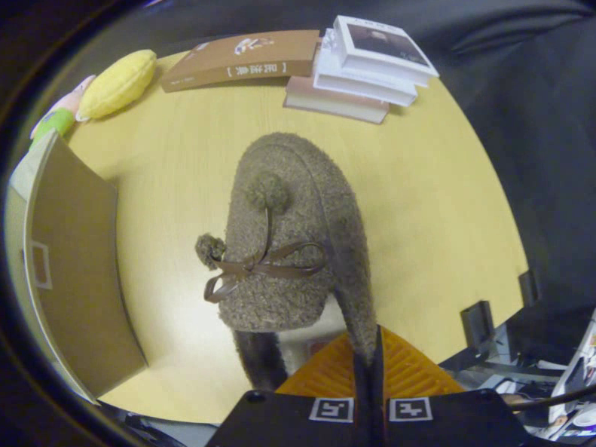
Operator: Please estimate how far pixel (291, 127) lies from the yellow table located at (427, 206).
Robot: Approximately 24.6 cm
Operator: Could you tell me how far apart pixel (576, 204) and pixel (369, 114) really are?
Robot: Approximately 78.3 cm
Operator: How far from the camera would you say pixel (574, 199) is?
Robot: Approximately 41.4 cm
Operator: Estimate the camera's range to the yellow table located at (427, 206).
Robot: Approximately 32.9 cm
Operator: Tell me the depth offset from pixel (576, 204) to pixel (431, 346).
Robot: Approximately -15.8 cm
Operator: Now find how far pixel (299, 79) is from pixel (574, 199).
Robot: Approximately 90.3 cm
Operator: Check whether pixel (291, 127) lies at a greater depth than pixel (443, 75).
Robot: No
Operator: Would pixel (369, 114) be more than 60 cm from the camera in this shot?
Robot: No
